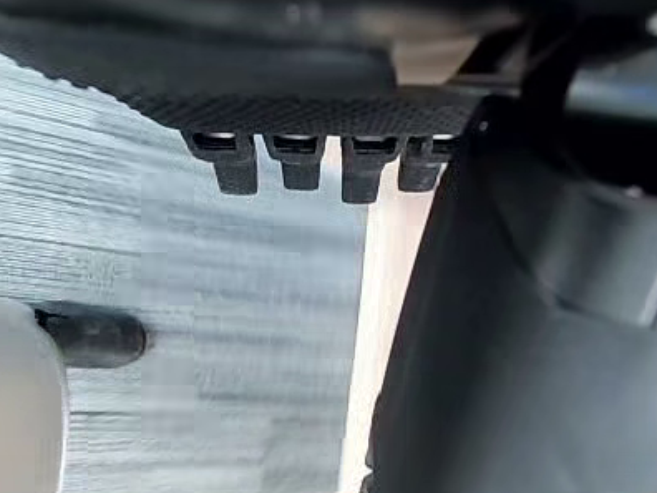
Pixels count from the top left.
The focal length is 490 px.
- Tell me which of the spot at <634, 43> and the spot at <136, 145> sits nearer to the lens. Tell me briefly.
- Going with the spot at <634, 43>.
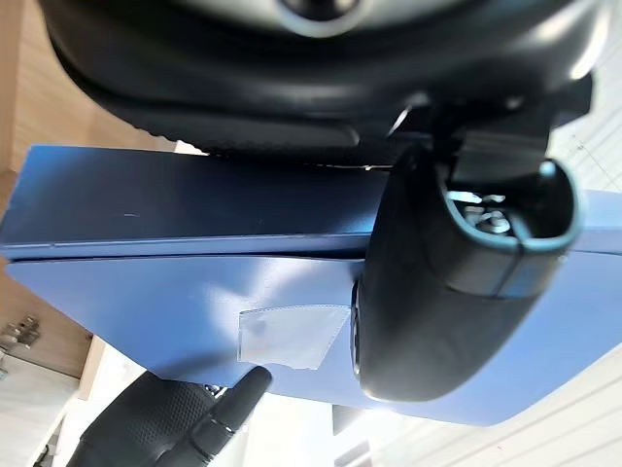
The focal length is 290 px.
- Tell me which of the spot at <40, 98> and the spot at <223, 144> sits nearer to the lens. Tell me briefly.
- Going with the spot at <223, 144>.
